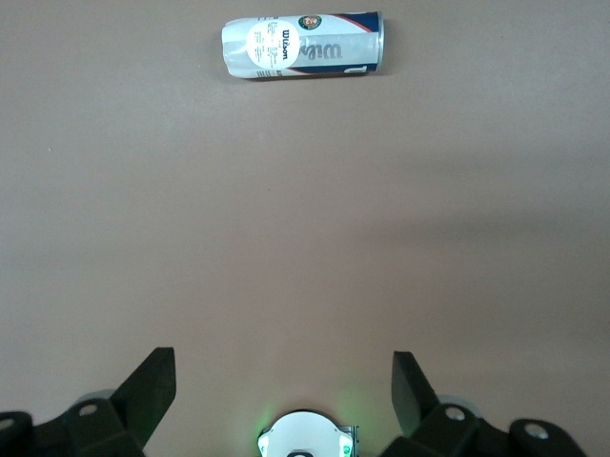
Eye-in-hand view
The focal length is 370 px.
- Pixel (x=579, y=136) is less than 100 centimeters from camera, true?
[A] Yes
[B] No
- [A]
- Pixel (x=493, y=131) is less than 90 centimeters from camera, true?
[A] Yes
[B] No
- [A]
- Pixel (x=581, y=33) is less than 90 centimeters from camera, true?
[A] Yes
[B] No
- [A]
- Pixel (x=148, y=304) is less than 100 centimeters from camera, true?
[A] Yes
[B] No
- [A]
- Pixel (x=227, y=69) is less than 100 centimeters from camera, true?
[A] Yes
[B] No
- [A]
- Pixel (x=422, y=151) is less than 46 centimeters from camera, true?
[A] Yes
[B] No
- [B]
